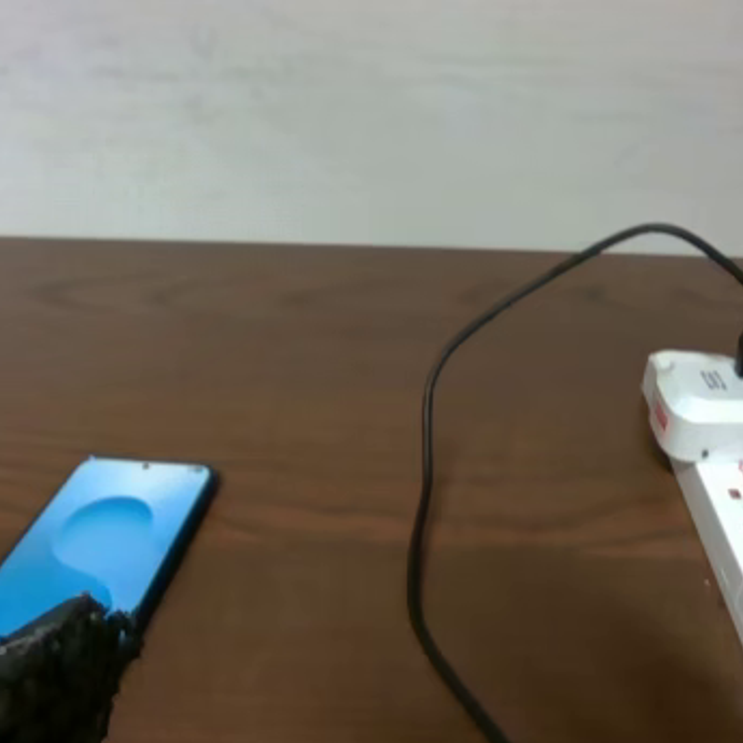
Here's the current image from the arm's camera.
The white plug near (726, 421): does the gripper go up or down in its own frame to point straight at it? You'd move down.
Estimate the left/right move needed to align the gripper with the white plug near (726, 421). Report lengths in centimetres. About 13.7 centimetres right, I think.
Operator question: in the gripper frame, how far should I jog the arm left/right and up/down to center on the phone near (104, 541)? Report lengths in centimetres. Go 15.4 centimetres left and 12.8 centimetres down.
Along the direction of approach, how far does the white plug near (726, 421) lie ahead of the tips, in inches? 8.8 inches ahead.
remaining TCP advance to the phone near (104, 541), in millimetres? Approx. 190 millimetres.
